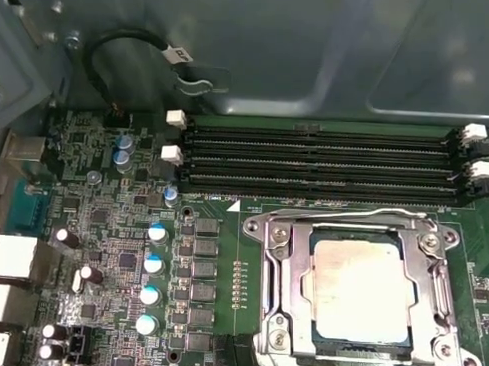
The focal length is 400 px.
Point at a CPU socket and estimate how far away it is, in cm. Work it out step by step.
Position in the image: (358, 292)
Edge pixels: (262, 300), (451, 296)
Size in the image = sqrt((451 - 262)^2 + (300 - 296)^2) = 189 px
Actual size: about 8.4 cm
Depth = focal length * actual size / size in the image = 400 * 8.4 / 189 = 17.8 cm
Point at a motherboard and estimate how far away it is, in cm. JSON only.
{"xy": [124, 246], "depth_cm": 19.1}
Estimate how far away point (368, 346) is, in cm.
16.7
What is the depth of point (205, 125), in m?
0.21
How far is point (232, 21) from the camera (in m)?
0.16
